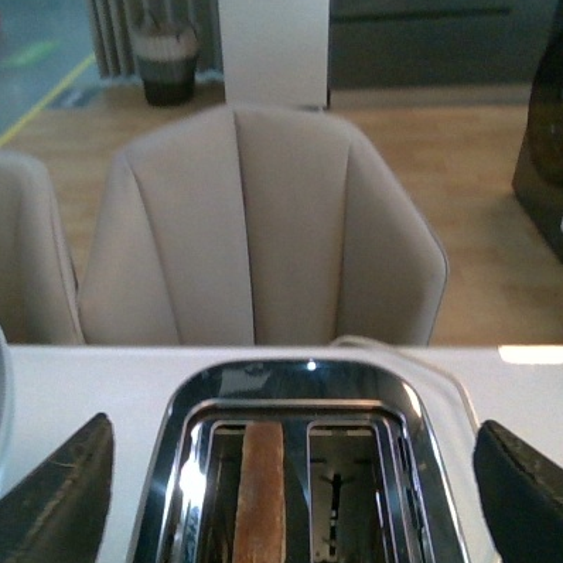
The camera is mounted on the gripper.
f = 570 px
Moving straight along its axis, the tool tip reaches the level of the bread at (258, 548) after 2.9 inches.
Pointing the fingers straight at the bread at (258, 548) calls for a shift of 0.2 inches left and 5.1 inches down.
